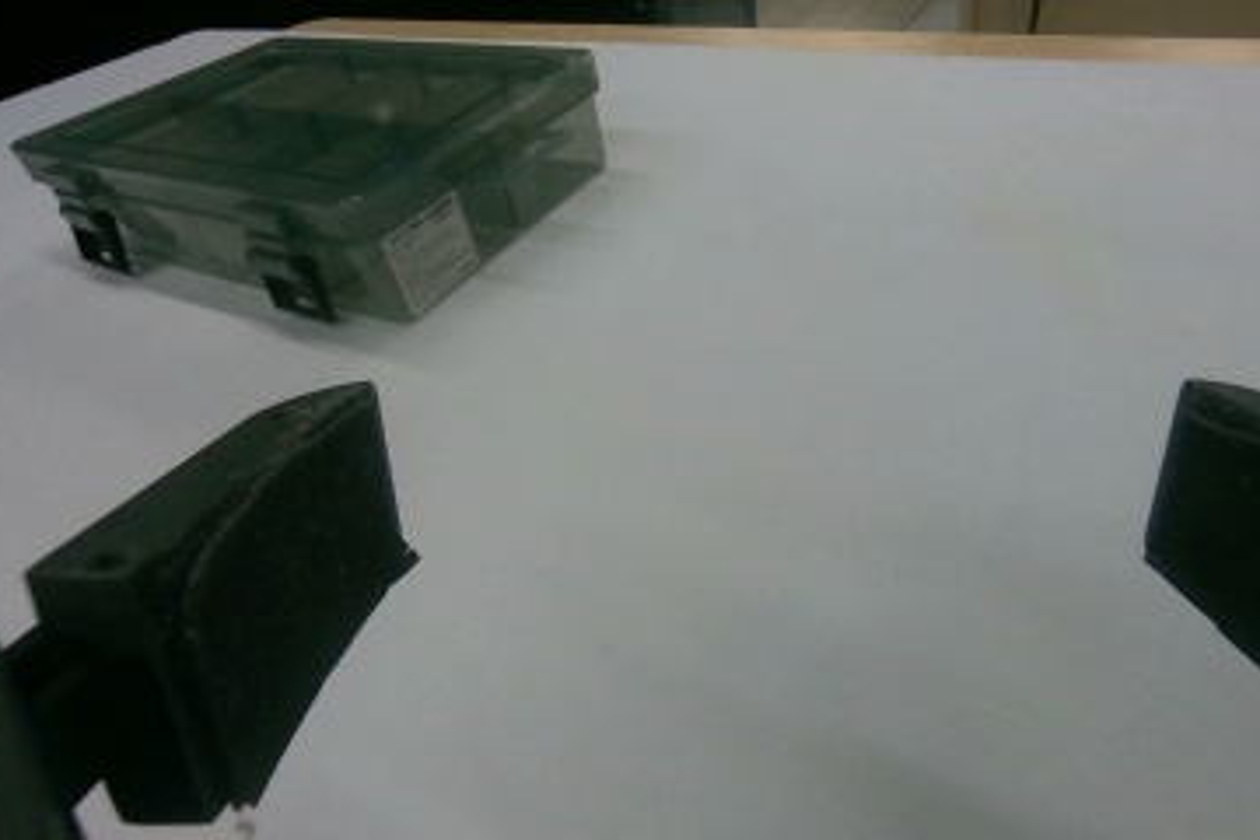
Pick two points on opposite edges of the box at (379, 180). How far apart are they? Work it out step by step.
Actual size ≈ 21.4 cm
Opposite edges: (25, 167), (574, 188)
Size in the image = sqrt((574 - 25)^2 + (188 - 167)^2) = 549 px
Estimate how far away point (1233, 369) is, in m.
0.191
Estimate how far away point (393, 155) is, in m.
0.247
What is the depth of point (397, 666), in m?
0.157
